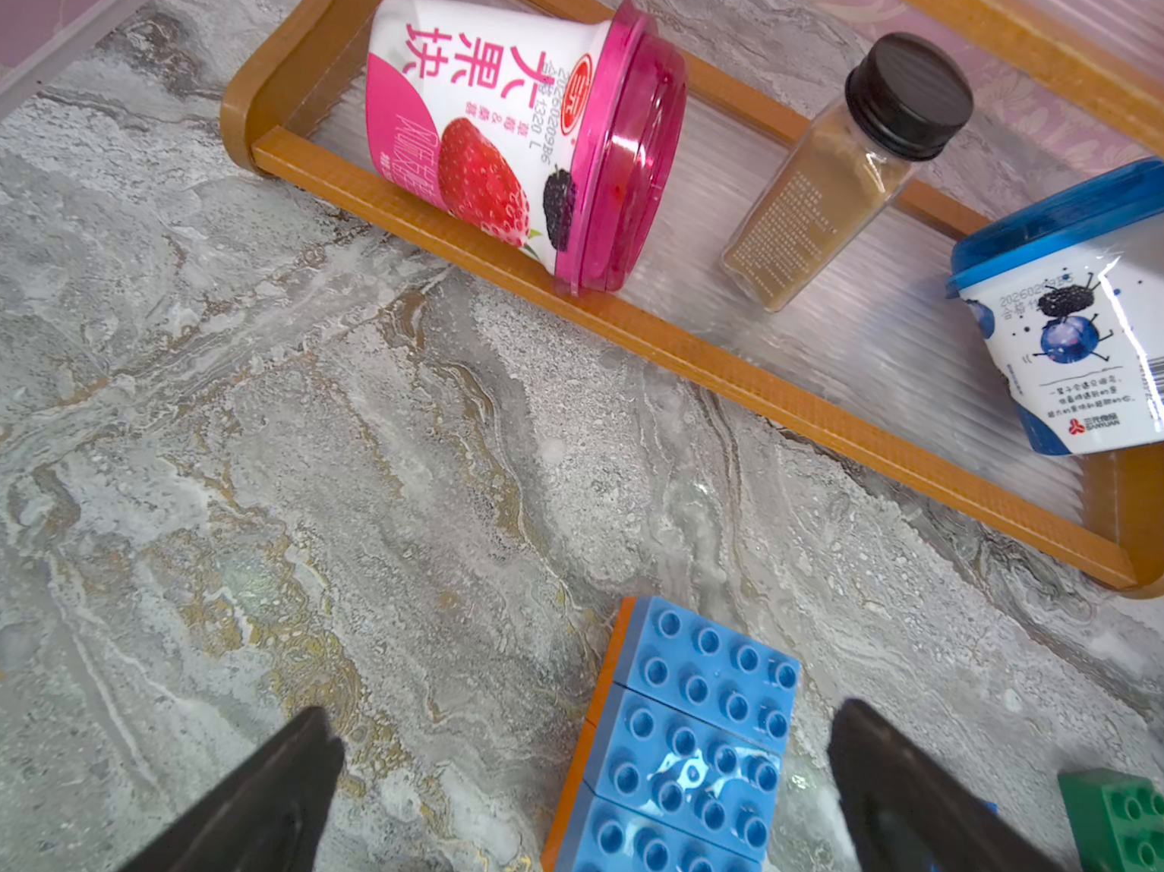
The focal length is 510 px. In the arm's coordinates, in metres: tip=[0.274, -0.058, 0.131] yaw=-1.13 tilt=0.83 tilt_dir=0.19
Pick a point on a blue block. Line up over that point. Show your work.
Blue block: at (690, 661)
Going straight down, the gripper lands at: (508, 669)
Offset right in the picture ≈ 0.061 m
Offset up in the picture ≈ 0.005 m
Picture right, in the arm's axes = (cos(yaw), sin(yaw)) = (cos(-1.13), sin(-1.13)) = (0.427, -0.904)
Picture up, in the arm's axes = (-sin(yaw), cos(yaw)) = (0.904, 0.427)
Move = offset right · picture right + offset up · picture up = 0.061 · (0.427, -0.904) + 0.005 · (0.904, 0.427) = (0.031, -0.053) m
New position = tip + move = (0.274, -0.058) + (0.031, -0.053) = (0.305, -0.111) m
Distance to move = √(0.031² + (-0.053)²) = 0.061 m
Lined up already (within 0.02 m)? 0.061 ≥ 0.02, so no
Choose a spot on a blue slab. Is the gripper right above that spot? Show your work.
Blue slab: at (624, 857)
Going straight down, the gripper lands at: (508, 669)
Offset right in the picture ≈ 0.034 m
Offset up in the picture ≈ -0.049 m
Picture right, in the arm's axes = (cos(yaw), sin(yaw)) = (cos(-1.13), sin(-1.13)) = (0.427, -0.904)
Picture up, in the arm's axes = (-sin(yaw), cos(yaw)) = (0.904, 0.427)
Move = offset right · picture right + offset up · picture up = 0.034 · (0.427, -0.904) + (-0.049) · (0.904, 0.427) = (-0.030, -0.052) m
New position = tip + move = (0.274, -0.058) + (-0.030, -0.052) = (0.244, -0.110) m
Distance to move = √((-0.030)² + (-0.052)²) = 0.060 m
Lined up (within 0.02 m)? 0.060 ≥ 0.02, so no
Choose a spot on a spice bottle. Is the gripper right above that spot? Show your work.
Spice bottle: at (903, 111)
Going straight down, the gripper lands at: (508, 669)
Offset right in the picture ≈ 0.112 m
Offset up in the picture ≈ 0.169 m
Picture right, in the arm's axes = (cos(yaw), sin(yaw)) = (cos(-1.13), sin(-1.13)) = (0.427, -0.904)
Picture up, in the arm's axes = (-sin(yaw), cos(yaw)) = (0.904, 0.427)
Move = offset right · picture right + offset up · picture up = 0.112 · (0.427, -0.904) + 0.169 · (0.904, 0.427) = (0.201, -0.029) m
New position = tip + move = (0.274, -0.058) + (0.201, -0.029) = (0.475, -0.087) m
Distance to move = √(0.201² + (-0.029)²) = 0.203 m
Lined up (within 0.02 m)? 0.203 ≥ 0.02, so no
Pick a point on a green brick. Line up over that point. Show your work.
Green brick: at (1130, 854)
Going straight down, the gripper lands at: (508, 669)
Offset right in the picture ≈ 0.276 m
Offset up in the picture ≈ -0.077 m
Picture right, in the arm's axes = (cos(yaw), sin(yaw)) = (cos(-1.13), sin(-1.13)) = (0.427, -0.904)
Picture up, in the arm's axes = (-sin(yaw), cos(yaw)) = (0.904, 0.427)
Move = offset right · picture right + offset up · picture up = 0.276 · (0.427, -0.904) + (-0.077) · (0.904, 0.427) = (0.048, -0.282) m
New position = tip + move = (0.274, -0.058) + (0.048, -0.282) = (0.322, -0.340) m
Distance to move = √(0.048² + (-0.282)²) = 0.286 m
Lined up already (within 0.02 m)? 0.286 ≥ 0.02, so no
